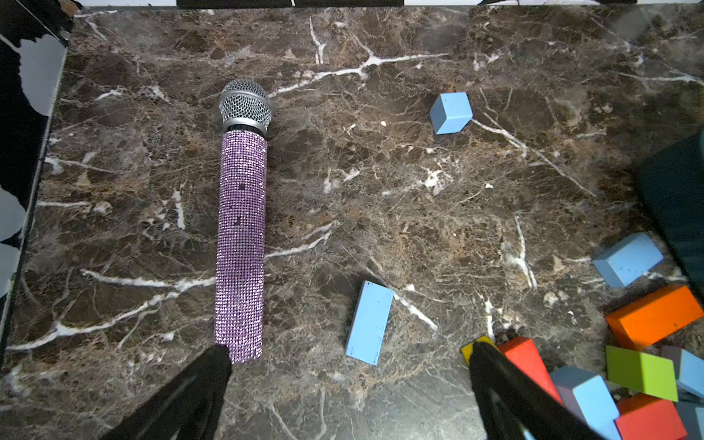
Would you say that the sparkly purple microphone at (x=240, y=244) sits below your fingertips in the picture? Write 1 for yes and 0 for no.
0.
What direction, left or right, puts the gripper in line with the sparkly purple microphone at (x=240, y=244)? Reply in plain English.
left
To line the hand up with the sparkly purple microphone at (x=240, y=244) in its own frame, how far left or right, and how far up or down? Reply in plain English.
Shift 3.4 inches left and 0.9 inches down.
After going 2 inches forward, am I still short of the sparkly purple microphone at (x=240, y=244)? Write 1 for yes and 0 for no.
1
